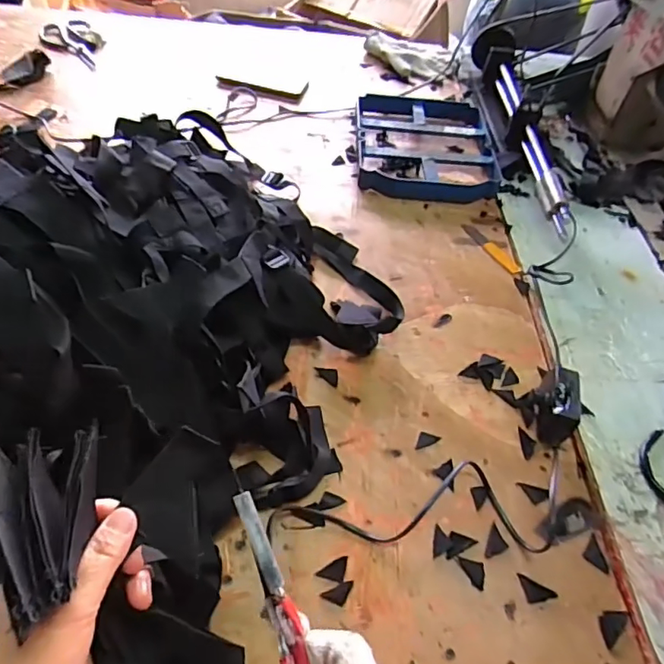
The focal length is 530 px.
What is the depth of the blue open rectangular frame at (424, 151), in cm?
86.6
